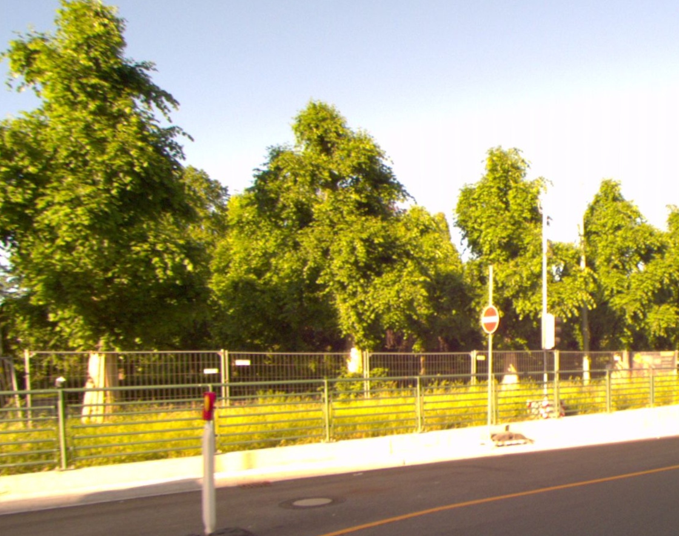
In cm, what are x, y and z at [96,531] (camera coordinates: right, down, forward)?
(-288, 327, 756)

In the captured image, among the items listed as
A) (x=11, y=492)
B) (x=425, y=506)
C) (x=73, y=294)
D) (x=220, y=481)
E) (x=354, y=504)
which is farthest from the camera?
(x=73, y=294)

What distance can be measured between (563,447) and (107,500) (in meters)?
8.98

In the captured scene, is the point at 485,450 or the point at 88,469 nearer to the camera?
the point at 88,469

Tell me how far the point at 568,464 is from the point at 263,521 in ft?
19.8

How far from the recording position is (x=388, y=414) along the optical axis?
42.9 feet

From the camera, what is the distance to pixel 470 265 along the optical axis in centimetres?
2116

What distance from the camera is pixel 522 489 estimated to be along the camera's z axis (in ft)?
25.4

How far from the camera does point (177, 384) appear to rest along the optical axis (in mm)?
35714

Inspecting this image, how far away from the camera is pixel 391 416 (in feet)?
42.4

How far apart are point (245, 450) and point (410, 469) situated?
303 cm

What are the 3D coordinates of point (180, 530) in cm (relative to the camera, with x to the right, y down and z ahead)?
(-188, 320, 718)

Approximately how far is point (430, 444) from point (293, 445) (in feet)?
9.17

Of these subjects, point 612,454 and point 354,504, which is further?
point 612,454

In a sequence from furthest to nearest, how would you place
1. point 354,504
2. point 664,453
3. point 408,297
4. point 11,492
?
1. point 408,297
2. point 664,453
3. point 11,492
4. point 354,504

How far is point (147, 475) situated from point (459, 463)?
5.47 metres

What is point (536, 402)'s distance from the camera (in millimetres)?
14140

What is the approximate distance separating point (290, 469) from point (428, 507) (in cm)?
387

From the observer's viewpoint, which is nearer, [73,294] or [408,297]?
[73,294]

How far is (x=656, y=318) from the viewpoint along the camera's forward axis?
74.9ft

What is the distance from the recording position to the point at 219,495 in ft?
30.7

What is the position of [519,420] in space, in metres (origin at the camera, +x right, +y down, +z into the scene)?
(4.24, 3.52, 12.50)

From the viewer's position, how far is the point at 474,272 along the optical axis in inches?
823
